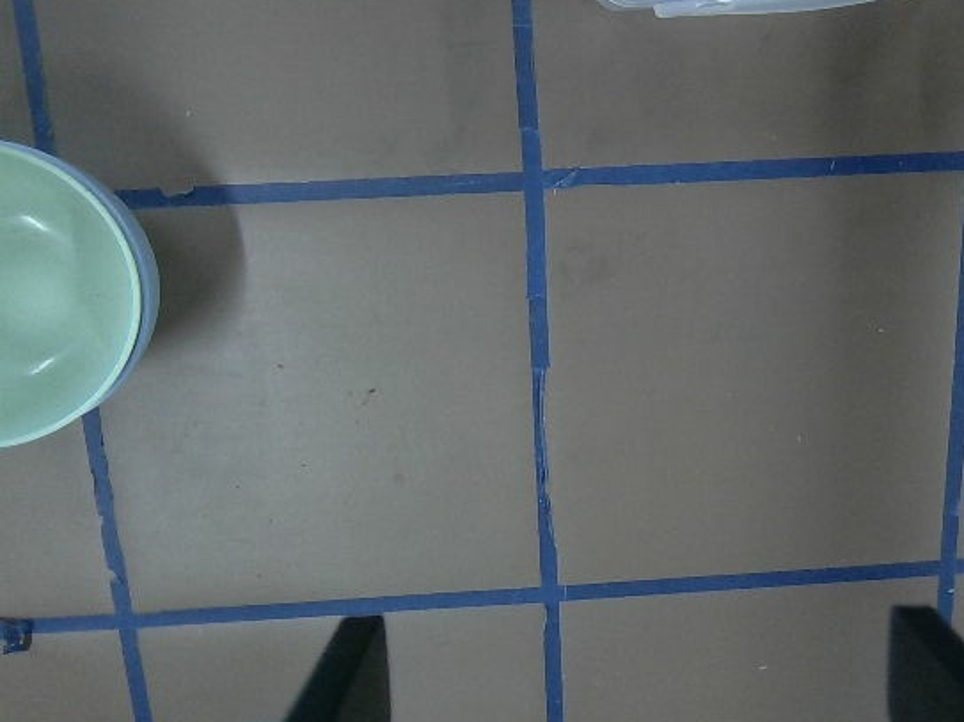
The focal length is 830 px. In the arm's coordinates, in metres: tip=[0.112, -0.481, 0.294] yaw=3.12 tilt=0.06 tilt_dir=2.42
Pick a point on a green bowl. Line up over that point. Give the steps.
Green bowl: pixel (68, 265)
Where the gripper would land: (568, 355)
Gap right in the image ≈ -0.257 m
Gap up in the image ≈ 0.057 m
Image right, in the arm's axes = (cos(yaw), sin(yaw)) = (cos(3.12), sin(3.12)) = (-1.000, 0.022)
Image up, in the arm's axes = (-sin(yaw), cos(yaw)) = (-0.022, -1.000)
Move = gap right × image right + gap up × image up = -0.257 × (-1.000, 0.022) + 0.057 × (-0.022, -1.000) = (0.256, -0.063) m
Target = tip + move = (0.112, -0.481) + (0.256, -0.063) = (0.368, -0.544) m
Distance to move = √(0.256² + (-0.063)²) = 0.264 m
Lined up already (within 0.02 m)? 0.264 ≥ 0.02, so no
